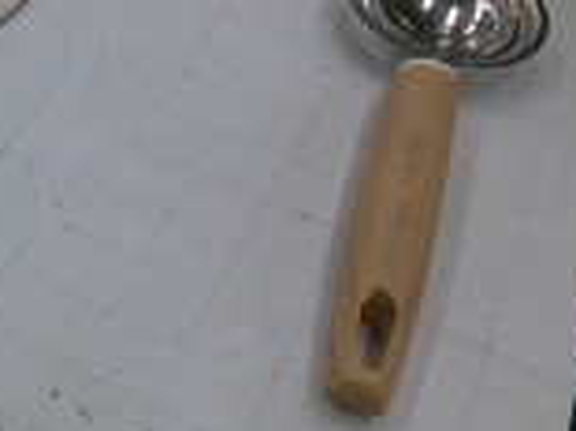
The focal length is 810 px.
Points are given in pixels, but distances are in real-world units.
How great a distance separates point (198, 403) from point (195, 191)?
0.235ft

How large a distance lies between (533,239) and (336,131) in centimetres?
6.8

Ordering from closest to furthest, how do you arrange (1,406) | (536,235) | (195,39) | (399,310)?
(1,406) < (399,310) < (536,235) < (195,39)

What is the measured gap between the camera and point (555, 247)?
0.868ft

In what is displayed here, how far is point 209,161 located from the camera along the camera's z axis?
25.8 centimetres

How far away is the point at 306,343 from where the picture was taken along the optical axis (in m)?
0.222

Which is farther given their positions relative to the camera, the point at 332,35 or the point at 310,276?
the point at 332,35

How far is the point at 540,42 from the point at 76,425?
21.5cm

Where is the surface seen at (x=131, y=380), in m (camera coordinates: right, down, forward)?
(-0.040, 0.042, 0.202)

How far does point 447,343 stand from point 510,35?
13.4 centimetres

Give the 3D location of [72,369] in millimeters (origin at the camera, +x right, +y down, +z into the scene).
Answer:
(-55, 40, 200)

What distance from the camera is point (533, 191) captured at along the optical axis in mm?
279

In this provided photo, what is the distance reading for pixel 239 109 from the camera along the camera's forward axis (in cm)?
27.6

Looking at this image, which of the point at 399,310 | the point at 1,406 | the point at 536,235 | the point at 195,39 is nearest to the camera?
the point at 1,406

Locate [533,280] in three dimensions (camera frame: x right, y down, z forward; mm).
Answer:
(69, 19, 254)

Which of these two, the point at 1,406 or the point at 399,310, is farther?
the point at 399,310

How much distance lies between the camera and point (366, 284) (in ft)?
0.717

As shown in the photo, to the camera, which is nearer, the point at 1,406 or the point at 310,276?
the point at 1,406

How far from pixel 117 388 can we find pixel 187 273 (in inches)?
1.64

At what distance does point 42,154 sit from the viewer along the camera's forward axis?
0.245 m

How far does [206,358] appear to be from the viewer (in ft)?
0.694

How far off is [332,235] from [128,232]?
0.061 m

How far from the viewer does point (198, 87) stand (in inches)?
11.02
